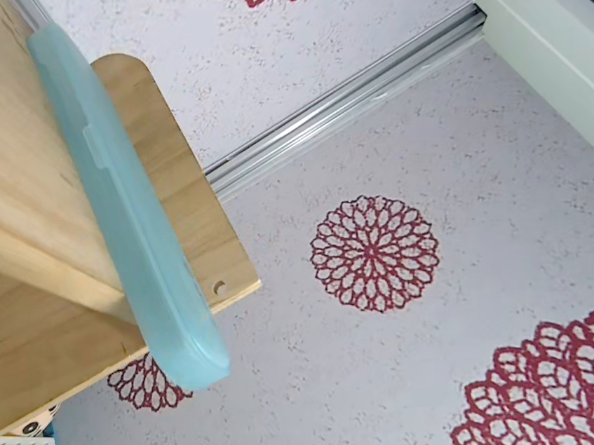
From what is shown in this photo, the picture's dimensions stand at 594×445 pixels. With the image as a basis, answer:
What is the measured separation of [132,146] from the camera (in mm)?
297

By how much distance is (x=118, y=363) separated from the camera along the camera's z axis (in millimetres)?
252

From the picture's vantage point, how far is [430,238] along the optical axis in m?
0.767

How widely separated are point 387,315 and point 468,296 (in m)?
0.105

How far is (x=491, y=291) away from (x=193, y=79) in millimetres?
482

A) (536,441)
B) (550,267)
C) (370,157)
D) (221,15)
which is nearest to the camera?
(221,15)

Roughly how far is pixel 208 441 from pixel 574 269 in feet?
1.757

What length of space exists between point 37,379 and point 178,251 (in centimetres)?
11.8

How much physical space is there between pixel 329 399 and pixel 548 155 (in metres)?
0.439

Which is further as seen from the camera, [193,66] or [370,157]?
[370,157]

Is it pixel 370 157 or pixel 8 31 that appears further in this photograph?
pixel 370 157

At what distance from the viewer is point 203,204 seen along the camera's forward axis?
0.945 feet

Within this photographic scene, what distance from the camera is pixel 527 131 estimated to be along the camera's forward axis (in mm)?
806

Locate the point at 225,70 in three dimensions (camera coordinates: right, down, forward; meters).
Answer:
(-0.099, -0.185, 0.630)

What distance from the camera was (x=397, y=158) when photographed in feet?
2.653

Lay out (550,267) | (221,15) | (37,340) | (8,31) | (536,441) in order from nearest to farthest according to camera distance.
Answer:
(8,31), (37,340), (221,15), (536,441), (550,267)

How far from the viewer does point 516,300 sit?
28.69 inches

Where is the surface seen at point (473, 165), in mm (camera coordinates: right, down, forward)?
(236, -72, 796)

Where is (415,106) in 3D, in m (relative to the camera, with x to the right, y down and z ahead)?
(0.166, -0.164, 0.833)

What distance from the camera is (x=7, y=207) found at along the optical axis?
121mm

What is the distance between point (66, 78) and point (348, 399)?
1.935 feet

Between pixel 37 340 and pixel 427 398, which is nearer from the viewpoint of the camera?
pixel 37 340

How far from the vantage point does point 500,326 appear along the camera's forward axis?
2.357ft
